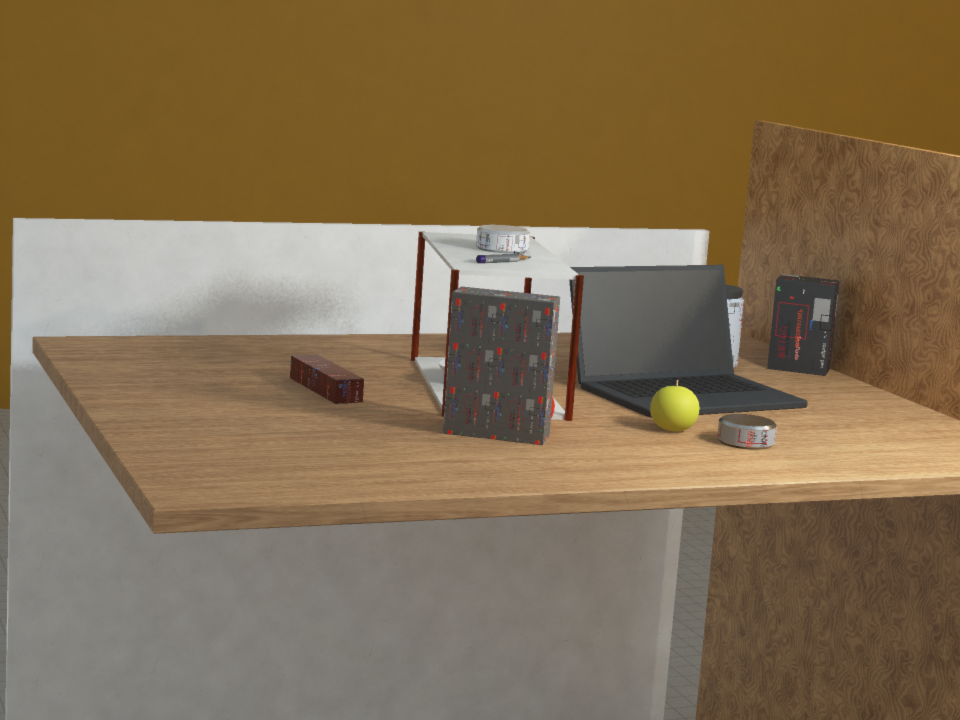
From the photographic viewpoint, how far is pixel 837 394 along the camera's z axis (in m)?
3.042

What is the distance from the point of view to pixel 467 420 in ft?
8.451

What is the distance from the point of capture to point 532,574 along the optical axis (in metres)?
3.726

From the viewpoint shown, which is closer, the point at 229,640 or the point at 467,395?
the point at 467,395

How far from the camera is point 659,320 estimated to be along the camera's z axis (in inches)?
119.35

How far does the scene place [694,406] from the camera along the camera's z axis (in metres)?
2.673

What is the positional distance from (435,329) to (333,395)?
822mm

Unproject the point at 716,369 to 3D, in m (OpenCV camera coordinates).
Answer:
(0.406, 0.016, 3.078)

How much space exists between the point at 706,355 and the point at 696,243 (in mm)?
676

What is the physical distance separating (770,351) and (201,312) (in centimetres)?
105.1

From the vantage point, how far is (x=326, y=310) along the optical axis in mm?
3438

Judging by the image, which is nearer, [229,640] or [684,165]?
[229,640]

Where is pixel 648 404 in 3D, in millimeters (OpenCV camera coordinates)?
(264, 70, 2813)

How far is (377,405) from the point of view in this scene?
8.966ft

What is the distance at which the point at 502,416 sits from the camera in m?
2.564

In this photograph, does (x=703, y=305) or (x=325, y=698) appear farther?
(x=325, y=698)

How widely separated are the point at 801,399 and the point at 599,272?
392 mm
